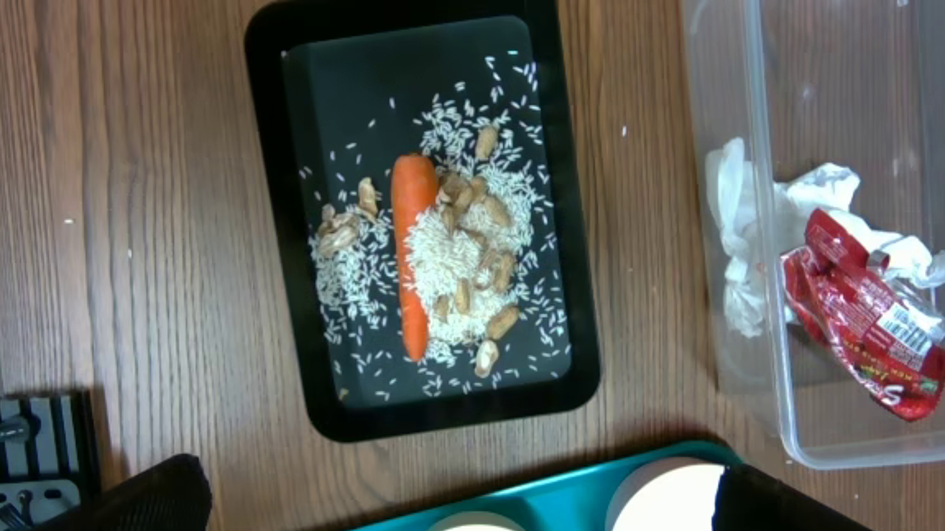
**What size is the red wrapper at <865, 313> along its longest edge in centimeters? A rough figure will do.**
~12 centimetres

**How far back from the lens is the carrot at <413, 196> in centimeters? A rough figure will do.**
~33 centimetres

**How far away does the red wrapper at <865, 313> sit from the point where this was shot in centimeters? A rough figure will do.**
~30 centimetres

**What distance is there between the carrot at <413, 196> and the red wrapper at <865, 313> in centimeters? A rough figure will do.**
~27 centimetres

**how far away is the black tray at <291, 247> from the camera in this shot
[centimeters] A rough figure will do.**
~36 centimetres

